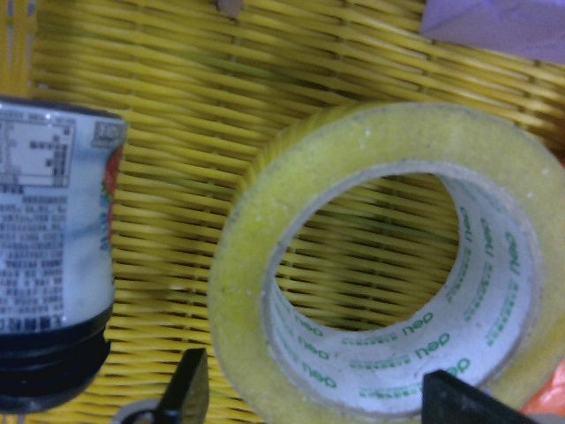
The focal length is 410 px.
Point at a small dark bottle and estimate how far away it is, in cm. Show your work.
Pixel: (53, 266)
Endpoints: (63, 105), (63, 404)
Size in the image = 404 - 105 = 299 px
Actual size ≈ 8.9 cm
Depth = focal length * actual size / size in the image = 410 * 8.9 / 299 = 12.2 cm
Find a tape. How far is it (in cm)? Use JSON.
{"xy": [353, 266], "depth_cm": 17.1}
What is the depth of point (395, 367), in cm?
14.7
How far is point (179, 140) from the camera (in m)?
0.15
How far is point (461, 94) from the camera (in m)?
0.15
